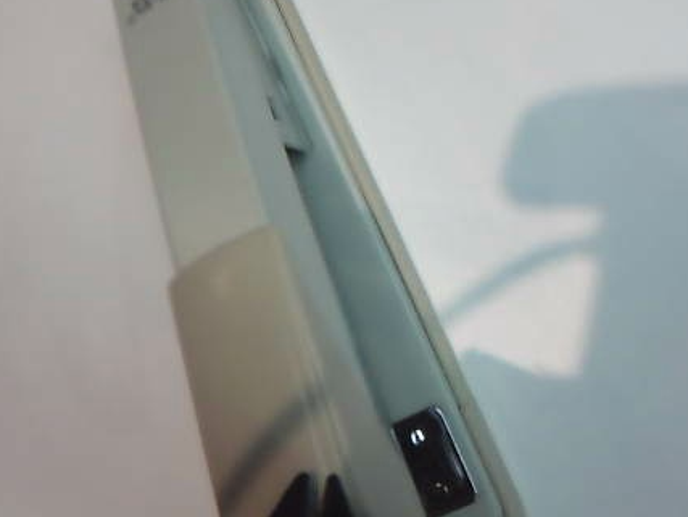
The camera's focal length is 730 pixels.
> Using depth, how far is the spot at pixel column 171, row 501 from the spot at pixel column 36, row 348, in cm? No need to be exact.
6
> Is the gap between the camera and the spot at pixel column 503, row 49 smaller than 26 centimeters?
Yes
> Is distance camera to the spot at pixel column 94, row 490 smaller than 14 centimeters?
No
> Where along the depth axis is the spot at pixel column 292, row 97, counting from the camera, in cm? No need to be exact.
18
